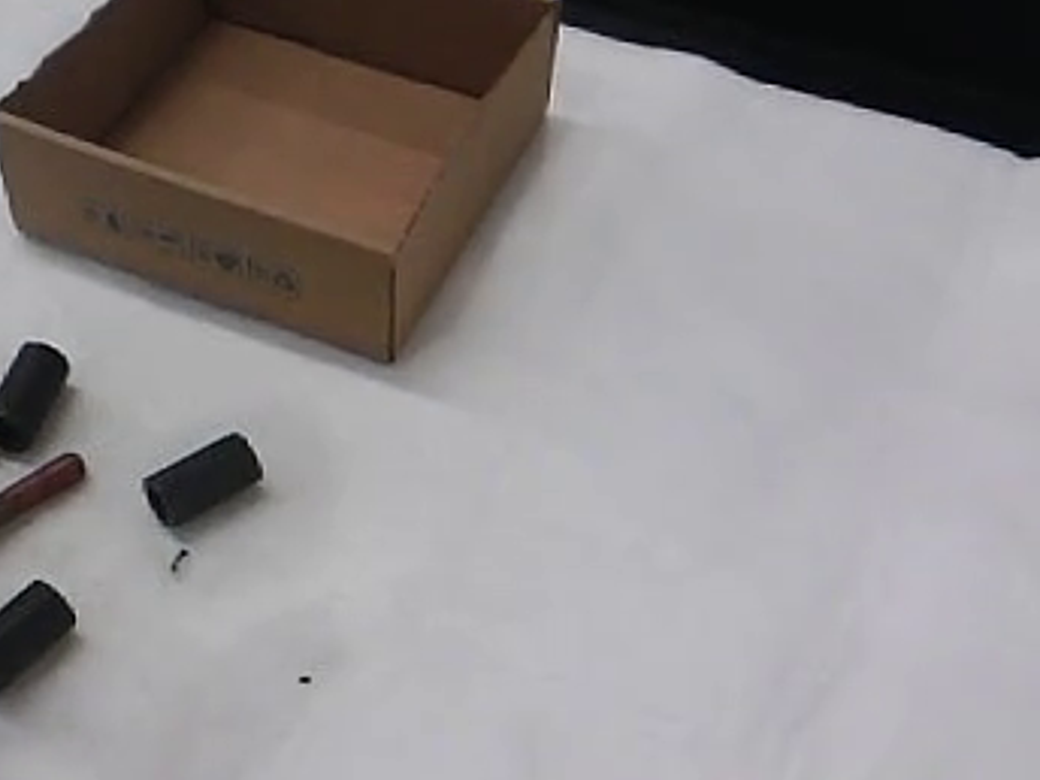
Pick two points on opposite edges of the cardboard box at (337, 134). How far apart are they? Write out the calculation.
Physical size ≈ 15.8 cm
Edge pixels: (68, 41), (502, 192)
Size in pixels = √((502 - 68)² + (192 - 41)²) = 460 px
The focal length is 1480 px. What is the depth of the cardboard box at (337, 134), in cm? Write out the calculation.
Depth = focal length · physical size / size in pixels = 1480 · 15.8 / 460 = 50.8 cm
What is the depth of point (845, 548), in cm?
44.0
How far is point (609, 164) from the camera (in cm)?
52.1
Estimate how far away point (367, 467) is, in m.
0.454
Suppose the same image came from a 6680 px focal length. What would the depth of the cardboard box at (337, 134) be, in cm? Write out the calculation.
Depth = focal length · physical size / size in pixels = 6680 · 15.8 / 460 = 229.4 cm
